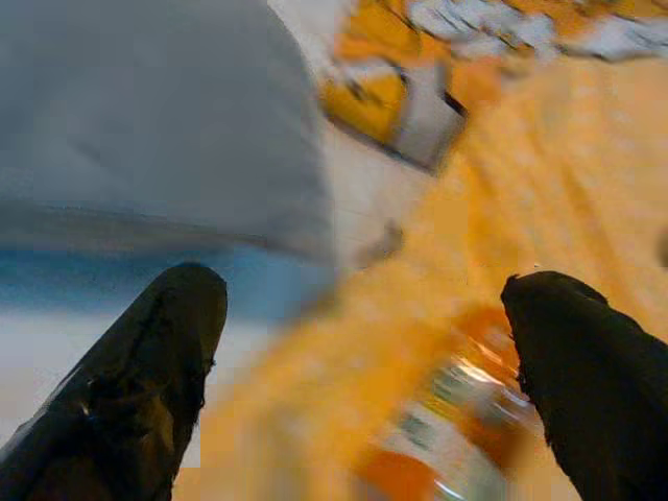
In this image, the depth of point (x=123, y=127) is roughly 179 millimeters.
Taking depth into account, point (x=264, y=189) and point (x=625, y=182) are 249 millimeters apart.
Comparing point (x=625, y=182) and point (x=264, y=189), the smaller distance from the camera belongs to point (x=264, y=189).
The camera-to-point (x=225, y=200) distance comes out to 189 millimeters.
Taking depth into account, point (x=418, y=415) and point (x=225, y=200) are 122 millimeters apart.
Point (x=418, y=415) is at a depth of 176 millimeters.
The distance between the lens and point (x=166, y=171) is 183 millimeters.
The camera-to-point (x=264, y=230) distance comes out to 194 millimeters.
